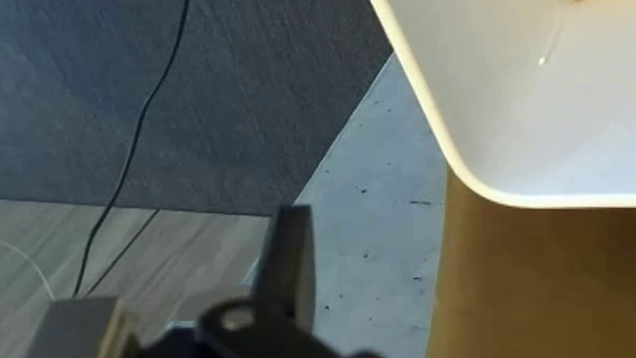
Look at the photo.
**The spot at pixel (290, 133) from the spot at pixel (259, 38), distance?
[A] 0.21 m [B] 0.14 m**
[A] 0.21 m

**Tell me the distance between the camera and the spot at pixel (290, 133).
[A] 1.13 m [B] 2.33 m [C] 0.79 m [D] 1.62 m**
[D] 1.62 m

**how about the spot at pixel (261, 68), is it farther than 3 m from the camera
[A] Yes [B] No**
[B] No

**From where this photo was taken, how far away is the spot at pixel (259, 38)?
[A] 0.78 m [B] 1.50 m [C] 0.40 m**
[B] 1.50 m

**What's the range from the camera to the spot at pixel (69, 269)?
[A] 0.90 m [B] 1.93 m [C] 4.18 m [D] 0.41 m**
[B] 1.93 m

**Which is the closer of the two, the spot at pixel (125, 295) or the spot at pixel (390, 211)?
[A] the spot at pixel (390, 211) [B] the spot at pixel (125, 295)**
[A] the spot at pixel (390, 211)

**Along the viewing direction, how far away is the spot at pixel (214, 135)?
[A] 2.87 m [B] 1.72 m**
[B] 1.72 m

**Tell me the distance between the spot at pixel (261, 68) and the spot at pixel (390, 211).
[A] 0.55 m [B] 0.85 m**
[B] 0.85 m

